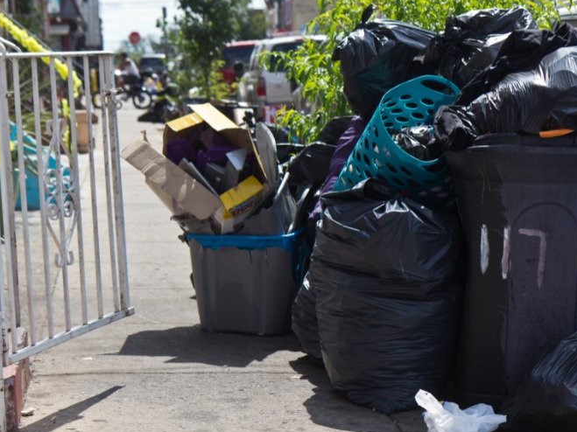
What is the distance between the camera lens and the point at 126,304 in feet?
15.2

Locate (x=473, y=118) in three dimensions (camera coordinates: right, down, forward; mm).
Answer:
(727, -384, 3908)

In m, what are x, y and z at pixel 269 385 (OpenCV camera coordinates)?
(-0.09, 0.77, 4.55)

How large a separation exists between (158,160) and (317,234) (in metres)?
1.14

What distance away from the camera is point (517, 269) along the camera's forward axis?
150 inches

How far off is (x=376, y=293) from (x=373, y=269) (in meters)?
0.10

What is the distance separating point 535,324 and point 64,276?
6.34 ft

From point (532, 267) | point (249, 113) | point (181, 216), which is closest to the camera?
point (532, 267)

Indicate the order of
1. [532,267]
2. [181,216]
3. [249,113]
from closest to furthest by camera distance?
[532,267] < [181,216] < [249,113]

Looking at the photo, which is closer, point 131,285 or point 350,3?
point 350,3

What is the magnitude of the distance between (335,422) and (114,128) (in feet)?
5.35

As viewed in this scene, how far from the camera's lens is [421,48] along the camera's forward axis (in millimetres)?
4978

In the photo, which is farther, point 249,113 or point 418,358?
point 249,113

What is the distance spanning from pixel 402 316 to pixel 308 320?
2.59 ft

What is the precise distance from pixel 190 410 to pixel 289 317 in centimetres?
134

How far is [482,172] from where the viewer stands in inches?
151

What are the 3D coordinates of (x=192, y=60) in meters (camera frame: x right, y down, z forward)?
(-2.27, -3.66, 23.55)

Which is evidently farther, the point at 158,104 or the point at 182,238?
the point at 158,104

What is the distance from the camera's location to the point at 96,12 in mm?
65890

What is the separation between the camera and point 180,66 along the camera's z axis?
2462 centimetres

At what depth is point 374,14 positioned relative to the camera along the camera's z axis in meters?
5.79

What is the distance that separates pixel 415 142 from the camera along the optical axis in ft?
13.7

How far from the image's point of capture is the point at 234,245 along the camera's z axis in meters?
5.25
